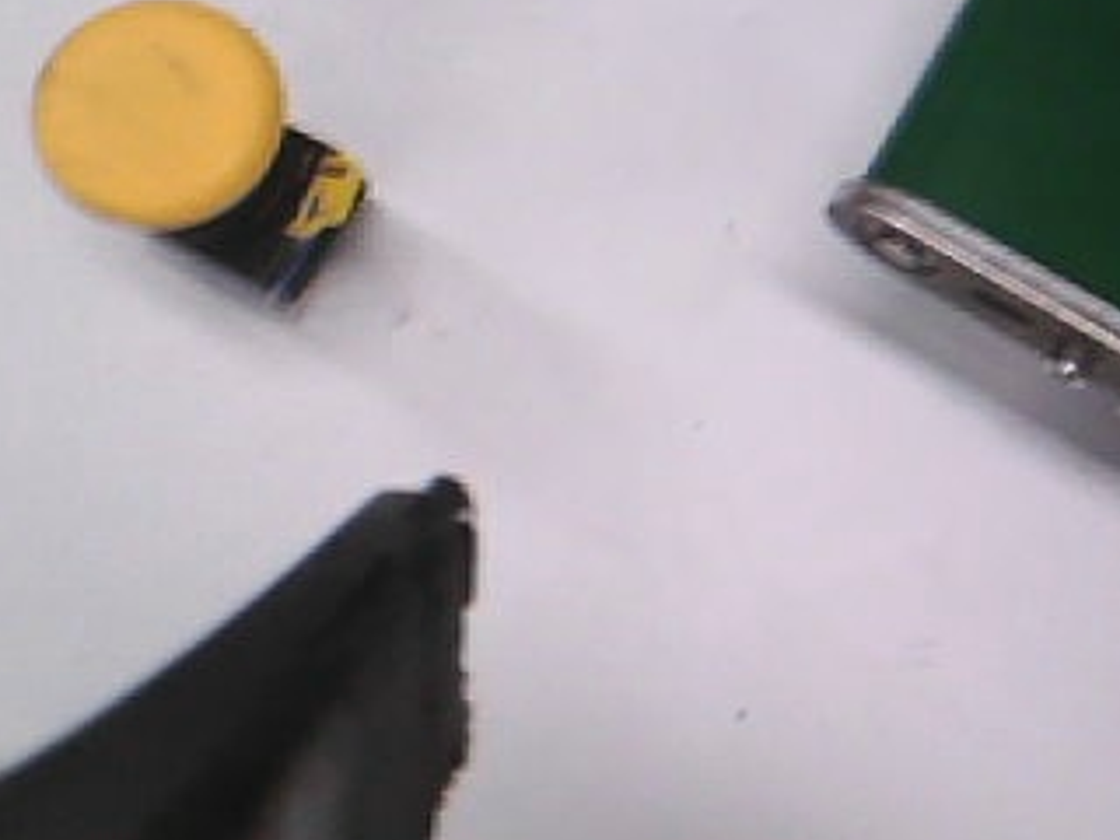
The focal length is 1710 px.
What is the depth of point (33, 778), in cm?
8.0
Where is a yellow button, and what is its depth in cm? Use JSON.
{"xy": [162, 96], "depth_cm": 26.9}
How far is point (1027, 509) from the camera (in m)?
0.332
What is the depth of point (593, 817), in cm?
31.1
